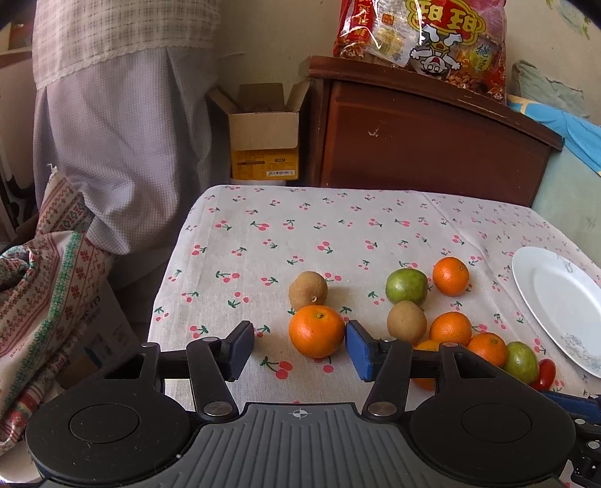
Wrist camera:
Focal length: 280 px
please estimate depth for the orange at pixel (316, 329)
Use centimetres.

14.6

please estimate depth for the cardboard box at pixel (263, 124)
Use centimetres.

44.8

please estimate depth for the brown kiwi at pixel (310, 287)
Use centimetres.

17.8

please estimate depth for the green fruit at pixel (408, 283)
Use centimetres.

18.7

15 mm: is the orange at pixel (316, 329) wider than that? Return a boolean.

true

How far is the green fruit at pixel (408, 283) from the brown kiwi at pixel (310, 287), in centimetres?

7.0

